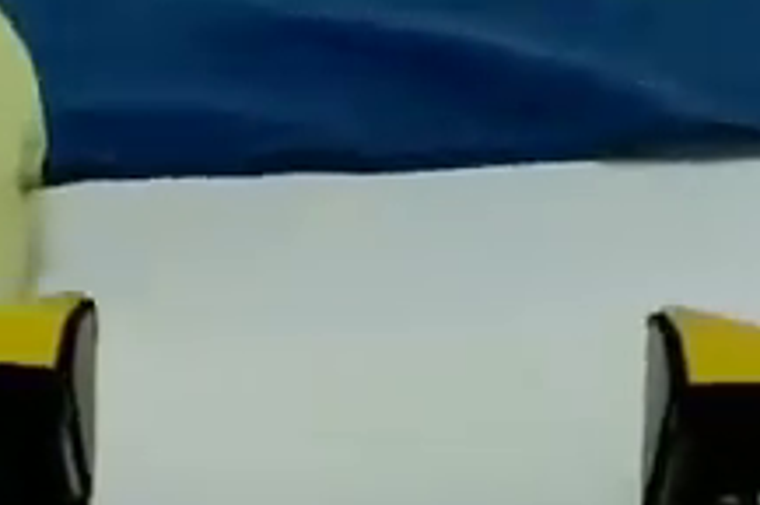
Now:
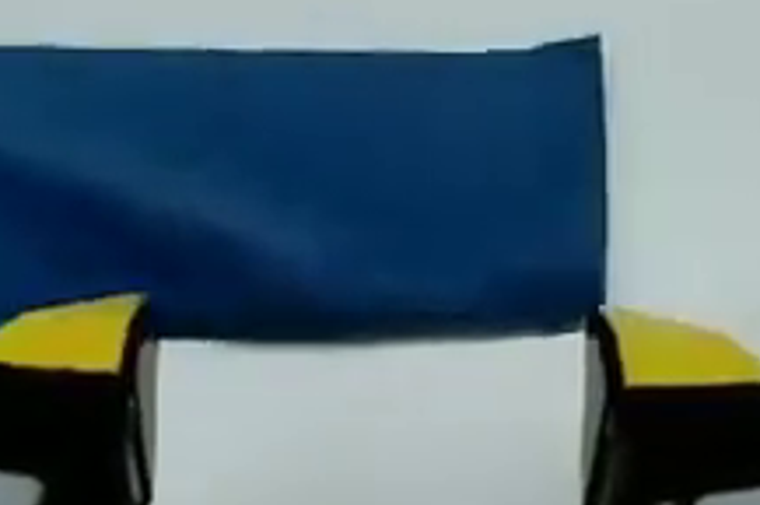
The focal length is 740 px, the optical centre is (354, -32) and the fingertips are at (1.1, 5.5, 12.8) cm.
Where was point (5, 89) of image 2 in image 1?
out of view
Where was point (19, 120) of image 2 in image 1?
[361, 5]
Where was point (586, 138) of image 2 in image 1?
out of view
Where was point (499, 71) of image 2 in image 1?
out of view
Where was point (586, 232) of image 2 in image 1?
out of view
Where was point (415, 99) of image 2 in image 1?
[711, 0]
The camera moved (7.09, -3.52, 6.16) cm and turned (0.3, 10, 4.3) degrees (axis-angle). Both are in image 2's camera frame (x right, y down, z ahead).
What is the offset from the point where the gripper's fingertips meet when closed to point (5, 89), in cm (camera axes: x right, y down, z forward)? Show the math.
In image 1: out of view, so can't triangulate
Depth by eye ≈ 25.2 cm
Right of the camera ≈ -13.0 cm
Down from the camera ≈ 4.5 cm
From the fingertips = (right, down, depth) − fingertips = (-13.0, 4.5, 25.2) − (1.1, 5.5, 12.8) = (-14.1, -1.0, 12.4) cm
If I closed now, would that point be between the fingertips? no
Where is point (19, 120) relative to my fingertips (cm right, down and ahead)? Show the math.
In image 1: (361, 5)
Lens distortion: too large to triangulate
Depth by eye ≈ 23.7 cm
Right of the camera ≈ -11.8 cm
Down from the camera ≈ 5.4 cm
From the fingertips = (right, down, depth) − fingertips = (-11.8, 5.4, 23.7) − (1.1, 5.5, 12.8) = (-12.9, -0.1, 10.9) cm
If I closed now, would that point be between the fingertips? no
